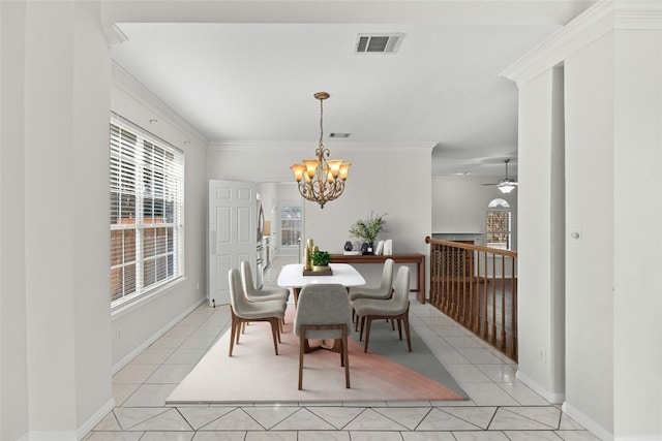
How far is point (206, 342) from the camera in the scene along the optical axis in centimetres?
396

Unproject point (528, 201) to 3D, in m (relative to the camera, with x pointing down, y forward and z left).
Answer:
(-0.14, 2.89, -1.49)

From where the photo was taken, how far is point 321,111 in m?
4.34

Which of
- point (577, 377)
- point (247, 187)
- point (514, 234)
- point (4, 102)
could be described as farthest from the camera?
point (514, 234)

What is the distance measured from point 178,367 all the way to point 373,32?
10.1 ft

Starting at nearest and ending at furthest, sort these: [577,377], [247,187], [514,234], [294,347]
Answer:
[577,377] < [294,347] < [247,187] < [514,234]

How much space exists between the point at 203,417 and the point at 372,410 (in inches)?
43.7

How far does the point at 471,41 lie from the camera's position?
272 cm

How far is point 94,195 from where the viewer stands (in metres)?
2.35

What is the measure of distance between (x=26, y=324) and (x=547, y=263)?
3.27 m

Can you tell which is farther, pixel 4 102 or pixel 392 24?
pixel 392 24

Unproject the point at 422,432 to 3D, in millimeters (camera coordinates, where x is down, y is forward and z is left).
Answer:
(1277, 2299, -551)

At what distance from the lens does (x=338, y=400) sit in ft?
8.78

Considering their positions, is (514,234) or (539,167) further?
(514,234)

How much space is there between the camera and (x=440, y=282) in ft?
19.1

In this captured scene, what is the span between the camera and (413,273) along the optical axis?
247 inches

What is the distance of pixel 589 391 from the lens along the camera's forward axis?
2.28m

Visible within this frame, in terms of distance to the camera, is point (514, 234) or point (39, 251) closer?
point (39, 251)

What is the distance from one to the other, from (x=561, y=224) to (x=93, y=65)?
3.20m

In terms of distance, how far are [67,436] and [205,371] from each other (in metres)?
1.12

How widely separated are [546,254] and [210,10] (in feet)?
8.87

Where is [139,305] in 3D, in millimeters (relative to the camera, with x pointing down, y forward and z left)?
(799, 3598, 1808)

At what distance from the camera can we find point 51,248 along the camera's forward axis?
2.14 metres
